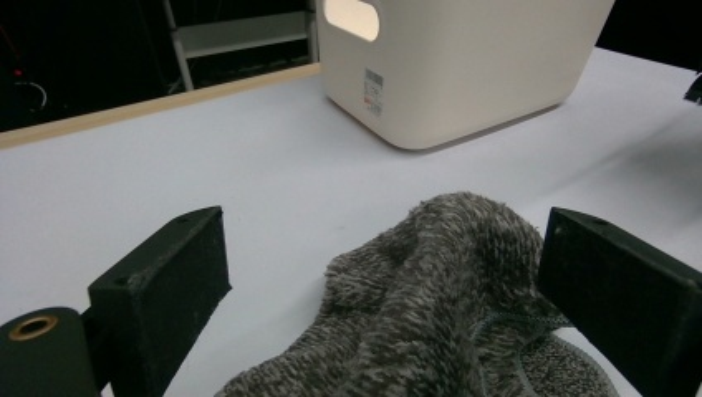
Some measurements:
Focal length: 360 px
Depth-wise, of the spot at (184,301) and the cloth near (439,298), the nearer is the spot at (184,301).
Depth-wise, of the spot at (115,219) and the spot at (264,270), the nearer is the spot at (264,270).
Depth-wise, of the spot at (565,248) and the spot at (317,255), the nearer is the spot at (565,248).
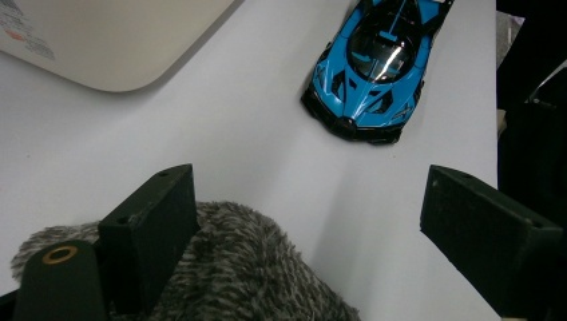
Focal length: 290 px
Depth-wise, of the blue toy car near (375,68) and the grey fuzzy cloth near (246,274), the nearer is the grey fuzzy cloth.
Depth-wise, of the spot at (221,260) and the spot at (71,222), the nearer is the spot at (221,260).
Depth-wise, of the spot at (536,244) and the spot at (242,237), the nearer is the spot at (536,244).
